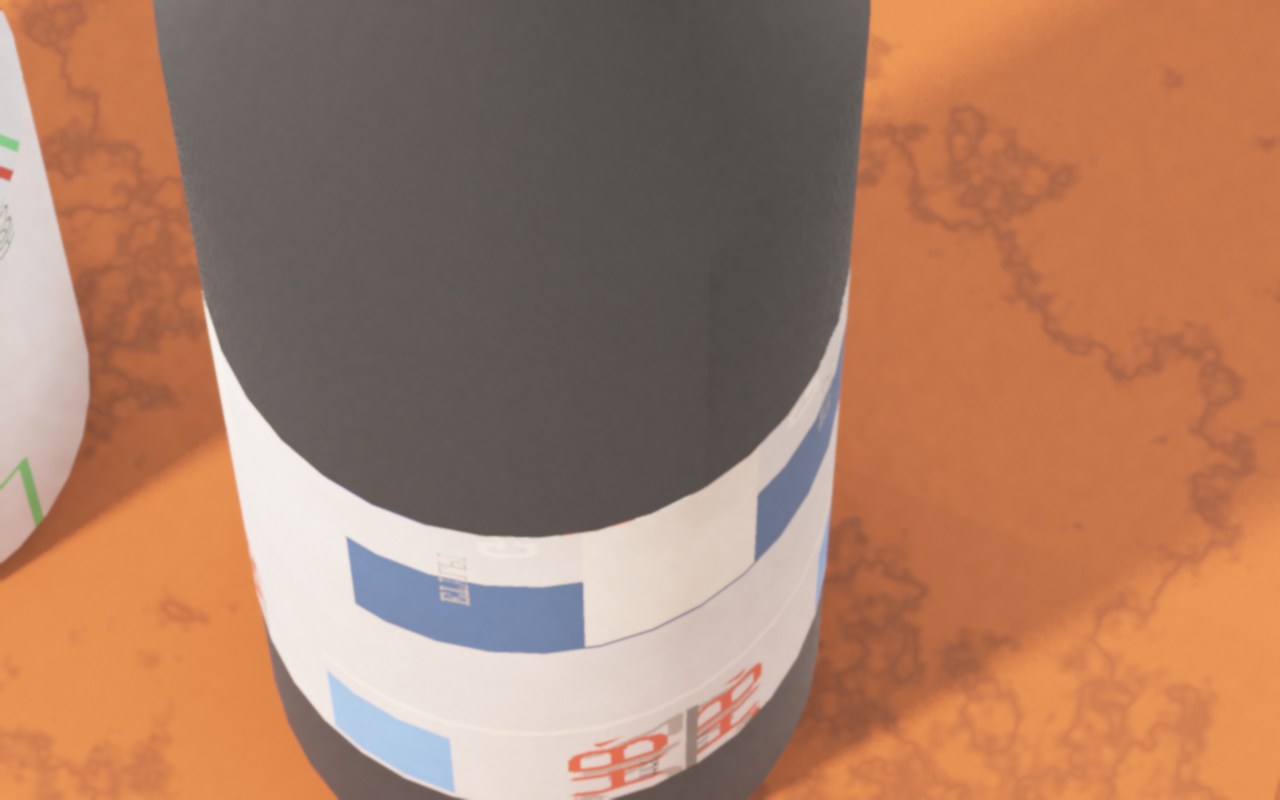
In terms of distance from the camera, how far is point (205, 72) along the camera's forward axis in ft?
2.242

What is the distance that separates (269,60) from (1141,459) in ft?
0.932

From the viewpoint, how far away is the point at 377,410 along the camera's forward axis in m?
0.720

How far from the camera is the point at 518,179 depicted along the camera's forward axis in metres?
0.667

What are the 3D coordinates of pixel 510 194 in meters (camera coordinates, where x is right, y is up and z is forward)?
(-0.015, 0.024, 0.669)

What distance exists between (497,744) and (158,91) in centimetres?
16.5

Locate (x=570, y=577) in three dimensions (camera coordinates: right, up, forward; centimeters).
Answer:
(-0.9, -2.4, 76.7)

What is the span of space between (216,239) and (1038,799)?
0.236m

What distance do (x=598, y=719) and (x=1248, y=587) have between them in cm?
13.9

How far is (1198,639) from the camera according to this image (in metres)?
0.911

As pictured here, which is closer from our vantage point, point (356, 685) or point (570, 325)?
point (570, 325)

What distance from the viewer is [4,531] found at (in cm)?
90.1

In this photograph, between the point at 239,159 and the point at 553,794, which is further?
the point at 553,794

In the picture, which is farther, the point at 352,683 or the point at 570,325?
the point at 352,683

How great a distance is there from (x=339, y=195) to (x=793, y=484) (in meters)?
0.132

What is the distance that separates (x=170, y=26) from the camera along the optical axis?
27.17 inches

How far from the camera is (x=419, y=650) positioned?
2.630 ft

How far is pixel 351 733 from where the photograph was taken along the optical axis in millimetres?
858

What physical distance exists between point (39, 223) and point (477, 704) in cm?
10.1

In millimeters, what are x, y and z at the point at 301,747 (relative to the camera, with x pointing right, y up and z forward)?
(-54, -55, 903)

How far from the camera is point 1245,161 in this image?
0.942 meters
